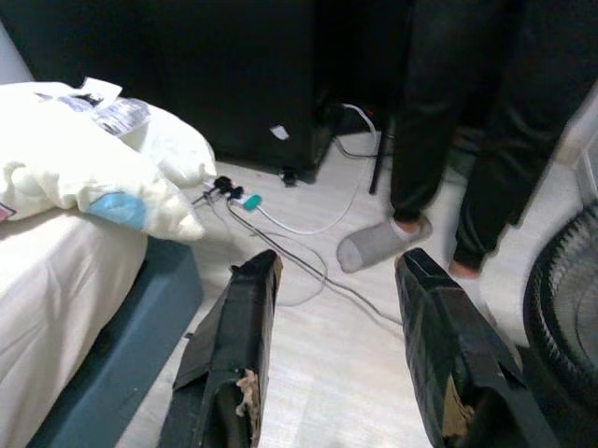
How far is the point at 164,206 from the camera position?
0.547 m

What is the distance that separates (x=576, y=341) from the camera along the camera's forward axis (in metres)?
0.445

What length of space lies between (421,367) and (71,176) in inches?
19.54

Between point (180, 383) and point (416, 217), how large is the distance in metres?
0.954

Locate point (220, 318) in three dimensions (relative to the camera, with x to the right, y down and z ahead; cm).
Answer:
(-1.5, 2.0, 7.4)

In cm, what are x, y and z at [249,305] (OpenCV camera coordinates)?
(-1.0, 1.8, 7.6)

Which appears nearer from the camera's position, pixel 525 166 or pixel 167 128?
pixel 167 128

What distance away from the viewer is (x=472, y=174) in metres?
0.802

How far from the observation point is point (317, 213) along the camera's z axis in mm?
1131

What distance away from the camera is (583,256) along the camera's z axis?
413mm

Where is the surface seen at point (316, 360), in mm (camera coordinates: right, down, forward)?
(40, 315, 834)

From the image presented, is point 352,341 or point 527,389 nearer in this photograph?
point 527,389

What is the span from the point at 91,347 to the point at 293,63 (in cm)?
72.9

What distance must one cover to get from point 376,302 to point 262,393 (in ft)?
2.931

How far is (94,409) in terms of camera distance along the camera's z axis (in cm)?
61.6

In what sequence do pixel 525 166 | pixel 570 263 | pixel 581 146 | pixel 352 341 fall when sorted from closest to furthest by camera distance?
pixel 570 263
pixel 525 166
pixel 352 341
pixel 581 146

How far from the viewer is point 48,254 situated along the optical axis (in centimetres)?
48.1

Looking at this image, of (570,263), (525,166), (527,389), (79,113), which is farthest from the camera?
(525,166)

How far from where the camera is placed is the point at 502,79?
71.1cm

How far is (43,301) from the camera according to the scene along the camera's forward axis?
47.3cm

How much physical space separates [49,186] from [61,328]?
7.52 inches

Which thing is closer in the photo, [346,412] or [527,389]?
[527,389]

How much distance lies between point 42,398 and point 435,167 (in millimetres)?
805
